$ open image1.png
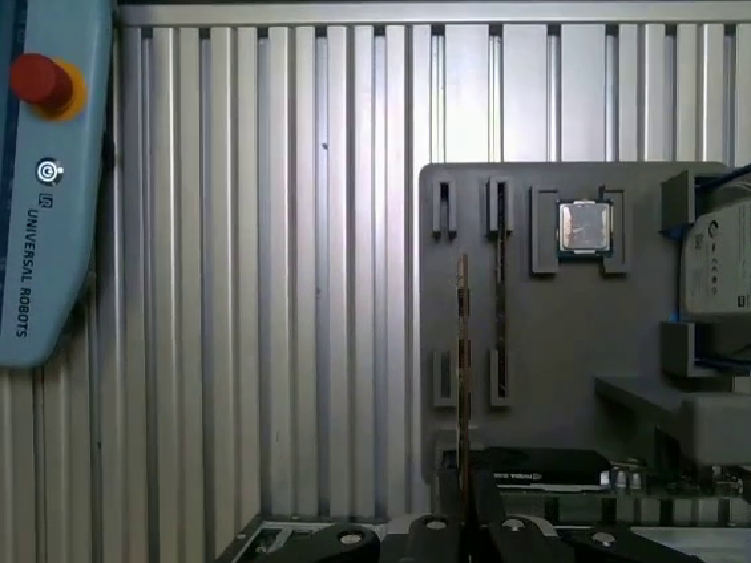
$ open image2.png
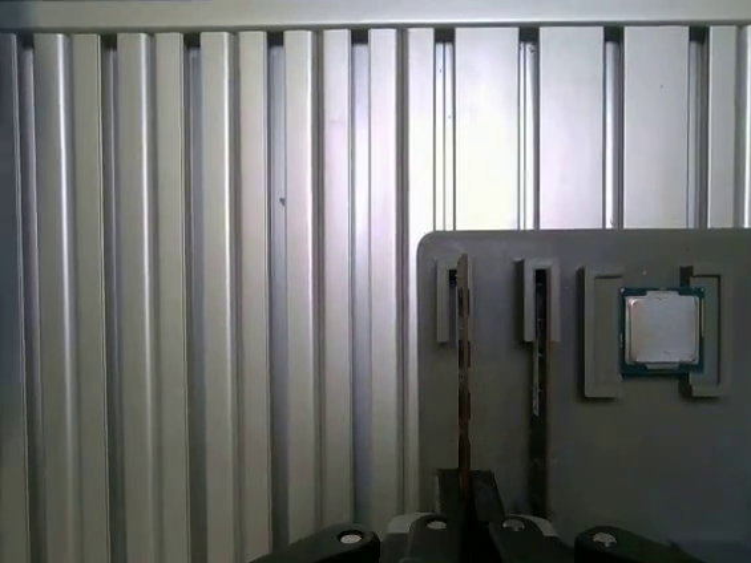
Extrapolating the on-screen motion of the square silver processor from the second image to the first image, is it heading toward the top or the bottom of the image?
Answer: the top
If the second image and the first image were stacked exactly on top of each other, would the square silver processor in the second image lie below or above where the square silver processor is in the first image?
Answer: below
